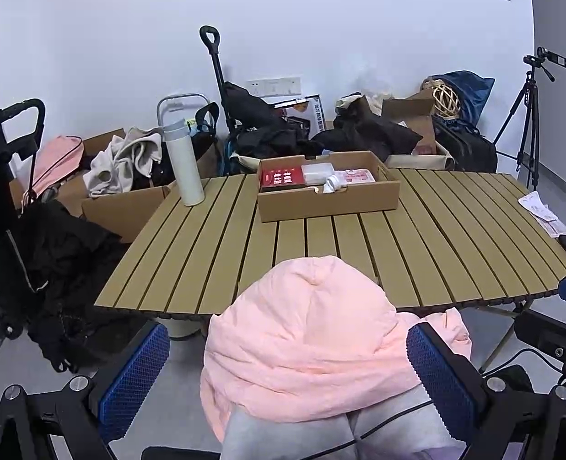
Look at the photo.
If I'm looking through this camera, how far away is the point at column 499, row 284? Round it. 38 centimetres
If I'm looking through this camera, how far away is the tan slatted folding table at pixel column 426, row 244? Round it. 49 centimetres
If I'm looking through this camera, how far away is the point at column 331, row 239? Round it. 53 centimetres
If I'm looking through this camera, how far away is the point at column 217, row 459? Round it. 24 centimetres
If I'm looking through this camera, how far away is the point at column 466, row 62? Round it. 95 centimetres
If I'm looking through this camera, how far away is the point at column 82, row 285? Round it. 71 centimetres
